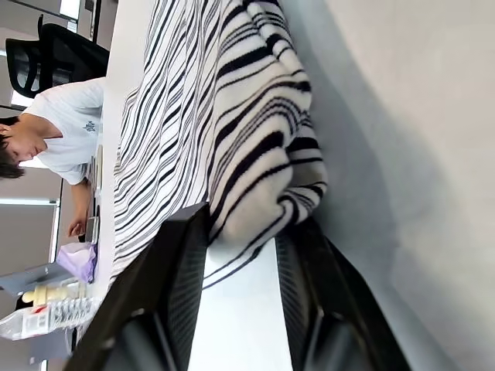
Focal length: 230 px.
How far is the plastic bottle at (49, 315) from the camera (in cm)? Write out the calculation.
True size ≈ 6.9 cm
Edge pixels: (47, 303), (53, 330)
Apparent size = √((53 − 47)² + (330 − 303)²) = 28 px
Depth = focal length × true size ÷ apparent size = 230 × 6.9 ÷ 28 = 56.7 cm
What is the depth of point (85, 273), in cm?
71.8
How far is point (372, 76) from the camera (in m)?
0.087
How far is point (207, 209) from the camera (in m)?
0.085
